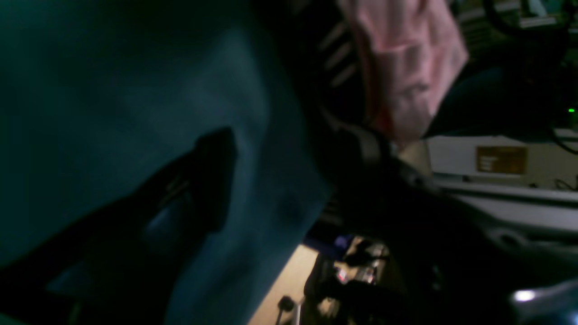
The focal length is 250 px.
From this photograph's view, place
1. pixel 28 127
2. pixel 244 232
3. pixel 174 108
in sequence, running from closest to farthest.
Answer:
pixel 28 127
pixel 174 108
pixel 244 232

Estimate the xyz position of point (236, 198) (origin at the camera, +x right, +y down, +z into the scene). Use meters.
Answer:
(-0.026, 0.015, 0.113)

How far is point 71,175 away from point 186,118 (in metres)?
0.038

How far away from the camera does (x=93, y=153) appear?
0.073 meters

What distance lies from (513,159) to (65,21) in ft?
10.247

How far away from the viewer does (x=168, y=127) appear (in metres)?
0.088

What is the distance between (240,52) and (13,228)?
93 millimetres

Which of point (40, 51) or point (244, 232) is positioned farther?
point (244, 232)

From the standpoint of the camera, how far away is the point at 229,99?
10.5 centimetres

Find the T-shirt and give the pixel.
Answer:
(402,67)

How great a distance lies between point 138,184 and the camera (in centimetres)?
7.9

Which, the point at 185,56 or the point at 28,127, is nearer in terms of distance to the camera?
the point at 28,127

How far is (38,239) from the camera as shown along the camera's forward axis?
0.066 metres

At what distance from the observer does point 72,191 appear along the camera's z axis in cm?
7.0

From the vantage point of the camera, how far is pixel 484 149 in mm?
2501

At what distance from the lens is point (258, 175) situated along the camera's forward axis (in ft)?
0.395

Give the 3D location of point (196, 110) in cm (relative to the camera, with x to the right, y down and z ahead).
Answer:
(-3.8, -2.1, 9.5)
